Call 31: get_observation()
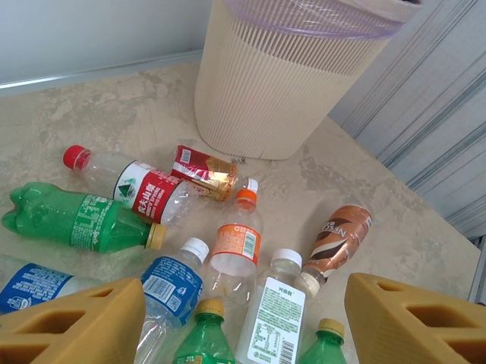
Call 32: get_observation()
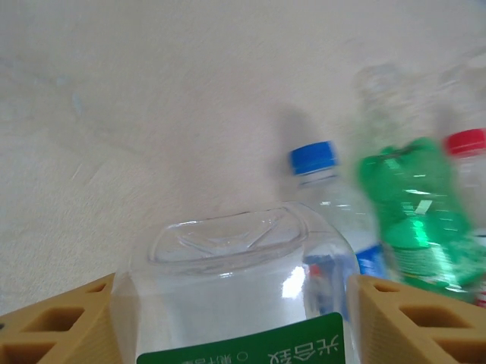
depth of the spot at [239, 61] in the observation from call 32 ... 22cm
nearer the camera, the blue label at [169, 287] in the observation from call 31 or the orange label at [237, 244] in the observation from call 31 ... the blue label
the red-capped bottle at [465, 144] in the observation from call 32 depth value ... 25cm
